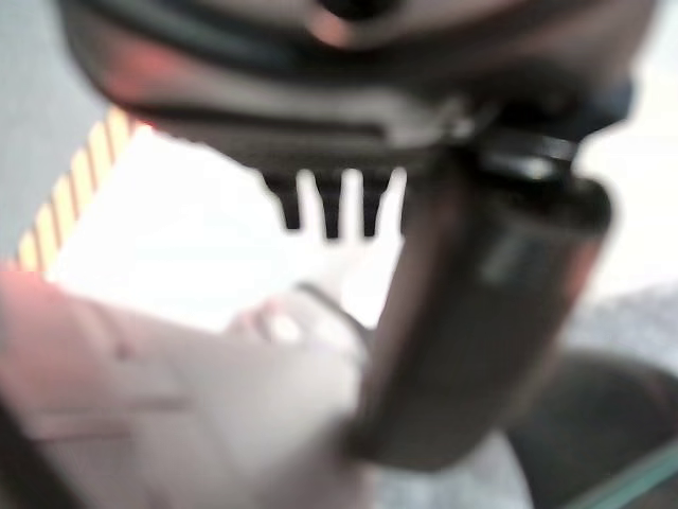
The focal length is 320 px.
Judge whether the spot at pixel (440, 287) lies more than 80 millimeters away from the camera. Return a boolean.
false
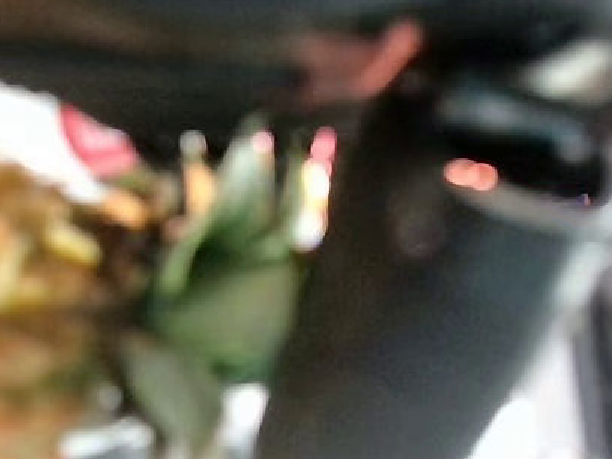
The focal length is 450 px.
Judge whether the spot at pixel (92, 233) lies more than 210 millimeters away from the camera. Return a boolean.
false
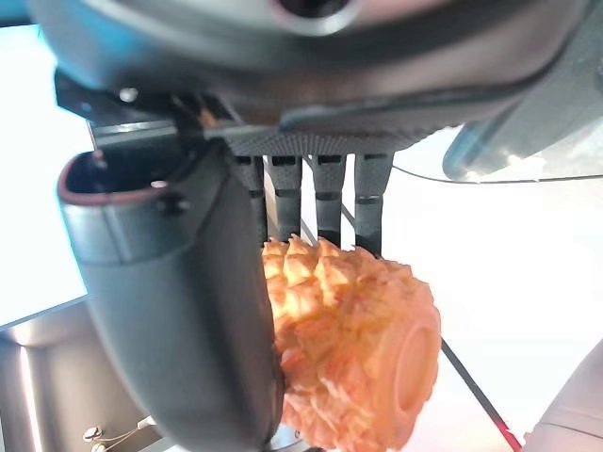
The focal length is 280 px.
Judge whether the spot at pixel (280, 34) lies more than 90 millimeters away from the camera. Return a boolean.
false
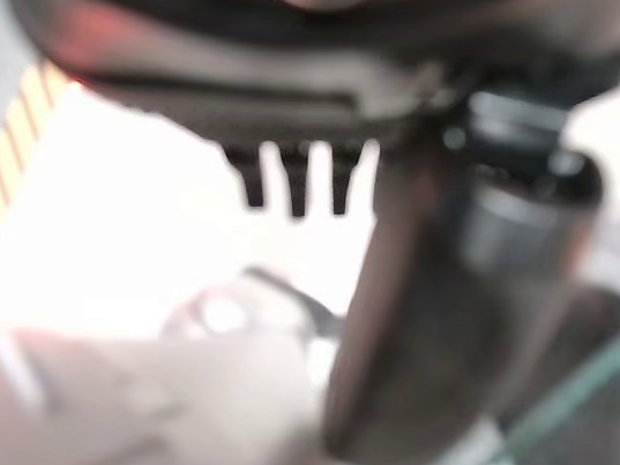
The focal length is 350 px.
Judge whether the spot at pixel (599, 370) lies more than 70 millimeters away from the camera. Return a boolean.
true
